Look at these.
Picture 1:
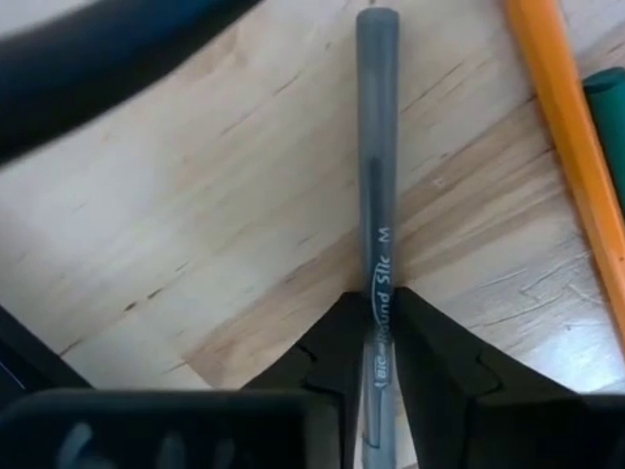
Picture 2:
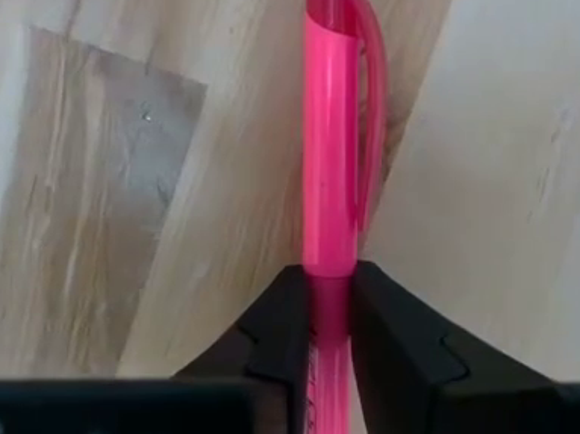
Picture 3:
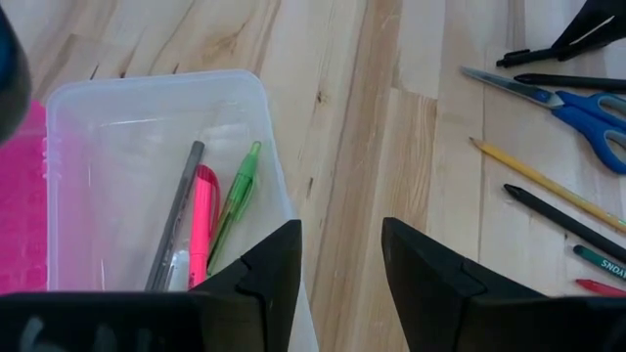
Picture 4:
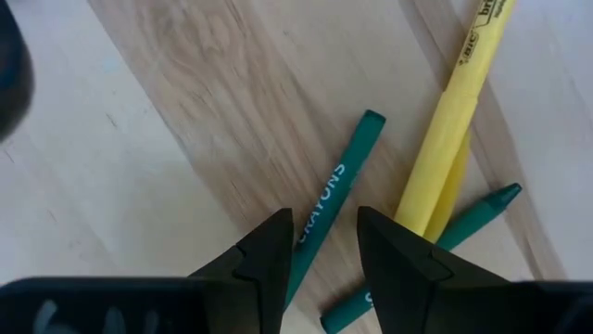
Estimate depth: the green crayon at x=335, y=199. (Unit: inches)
4.0
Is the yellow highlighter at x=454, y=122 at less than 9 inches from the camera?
Yes
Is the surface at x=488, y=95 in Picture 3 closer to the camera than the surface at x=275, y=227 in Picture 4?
No
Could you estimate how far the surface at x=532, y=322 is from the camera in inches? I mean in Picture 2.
4.4
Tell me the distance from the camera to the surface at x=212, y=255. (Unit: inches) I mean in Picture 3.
8.2
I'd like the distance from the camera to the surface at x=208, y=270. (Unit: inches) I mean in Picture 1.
4.1
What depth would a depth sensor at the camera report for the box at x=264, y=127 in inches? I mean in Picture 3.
8.8
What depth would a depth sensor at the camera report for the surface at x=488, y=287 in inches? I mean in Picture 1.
3.8
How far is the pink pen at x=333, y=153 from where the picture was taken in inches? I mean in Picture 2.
3.7
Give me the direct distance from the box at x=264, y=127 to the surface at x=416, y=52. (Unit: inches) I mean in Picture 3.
6.6
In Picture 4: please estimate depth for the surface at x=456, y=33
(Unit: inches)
4.0
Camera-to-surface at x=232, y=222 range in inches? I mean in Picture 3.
8.6
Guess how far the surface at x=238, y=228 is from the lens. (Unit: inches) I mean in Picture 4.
4.2
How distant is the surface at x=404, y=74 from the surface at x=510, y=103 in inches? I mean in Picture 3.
4.1
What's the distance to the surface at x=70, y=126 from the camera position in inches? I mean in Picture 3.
7.8
